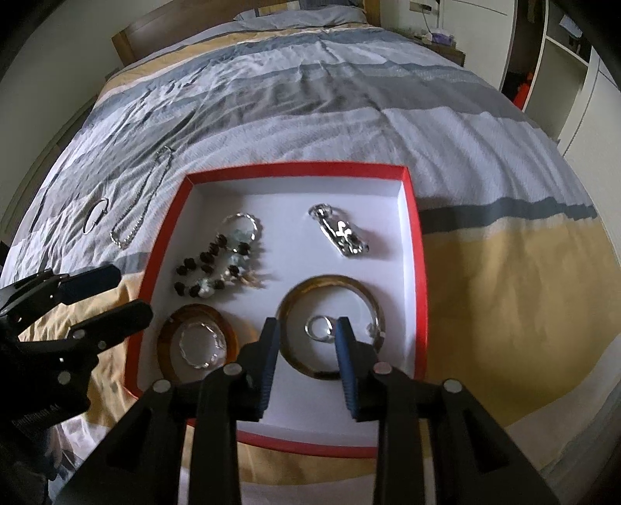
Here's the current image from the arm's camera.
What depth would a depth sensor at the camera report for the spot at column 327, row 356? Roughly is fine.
15 centimetres
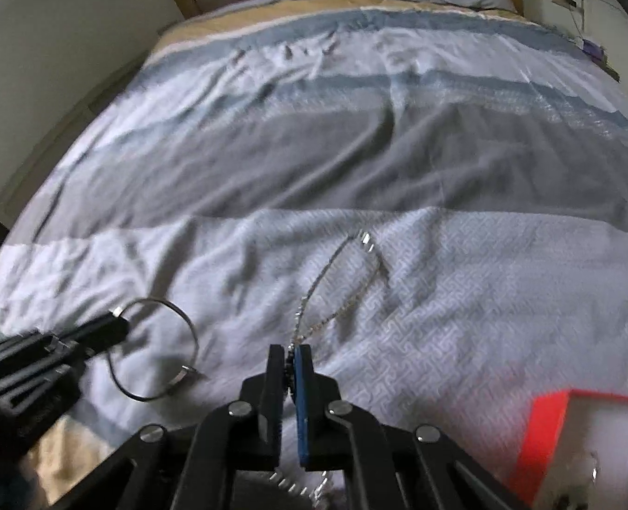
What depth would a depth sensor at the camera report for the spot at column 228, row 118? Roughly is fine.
33 centimetres
